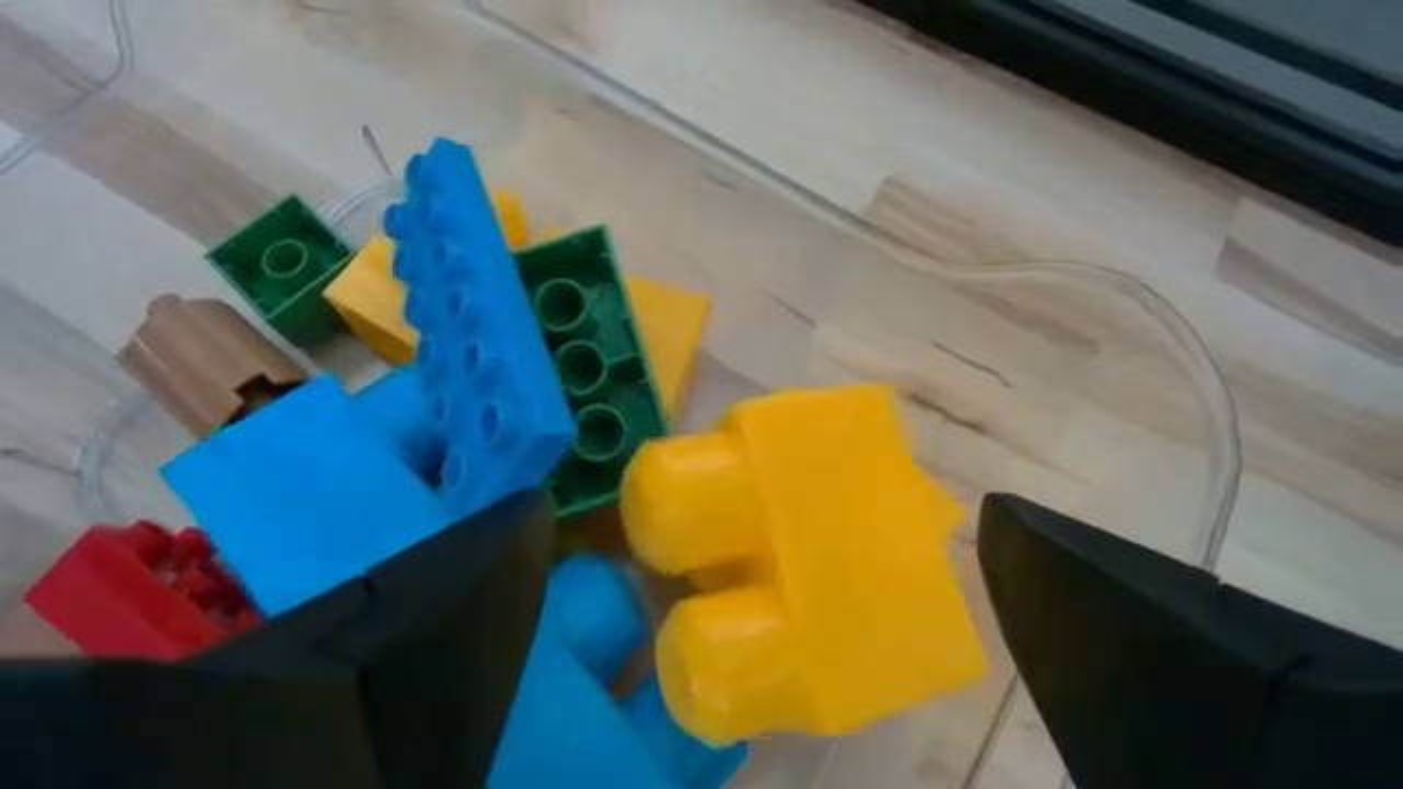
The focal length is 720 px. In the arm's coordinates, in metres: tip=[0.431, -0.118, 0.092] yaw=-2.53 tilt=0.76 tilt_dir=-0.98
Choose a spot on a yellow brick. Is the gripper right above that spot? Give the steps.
Yellow brick: at (801, 546)
Where the gripper would land: (750, 562)
Gap right in the picture ≈ 0.010 m
Gap up in the picture ≈ 0.002 m
Picture right, in the arm's axes = (cos(yaw), sin(yaw)) = (cos(-2.53), sin(-2.53)) = (-0.819, -0.574)
Picture up, in the arm's axes = (-sin(yaw), cos(yaw)) = (0.574, -0.819)
Move = gap right · picture right + gap up · picture up = 0.010 · (-0.819, -0.574) + 0.002 · (0.574, -0.819) = (-0.007, -0.007) m
Target = tip + move = (0.431, -0.118) + (-0.007, -0.007) = (0.424, -0.125) m
Distance to move = √((-0.007)² + (-0.007)²) = 0.010 m
Lined up (within 0.02 m)? 0.010 < 0.02, so yes
